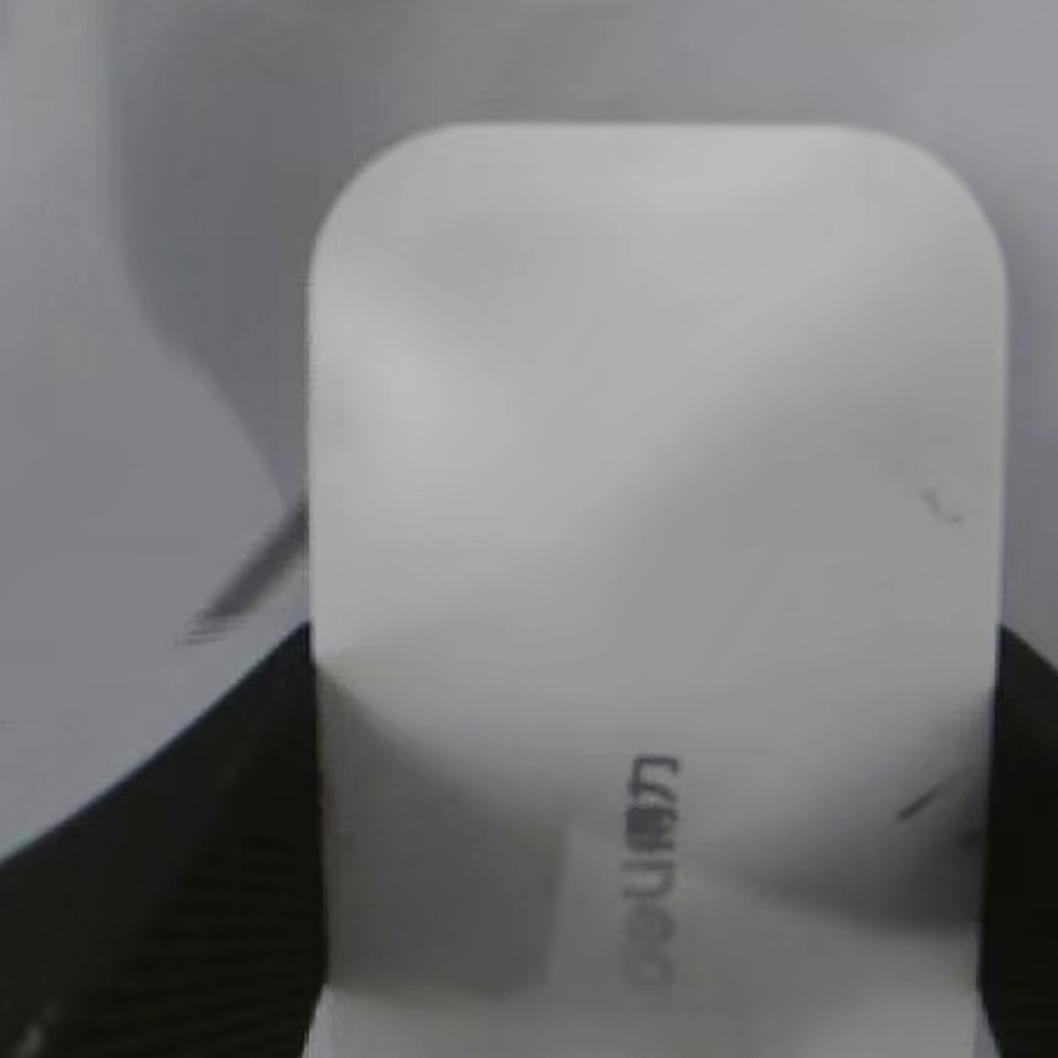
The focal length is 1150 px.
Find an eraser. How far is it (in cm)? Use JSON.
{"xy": [654, 523], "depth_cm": 10.0}
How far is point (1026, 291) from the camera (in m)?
0.129
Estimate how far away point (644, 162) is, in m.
0.098
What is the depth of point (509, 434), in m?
0.100
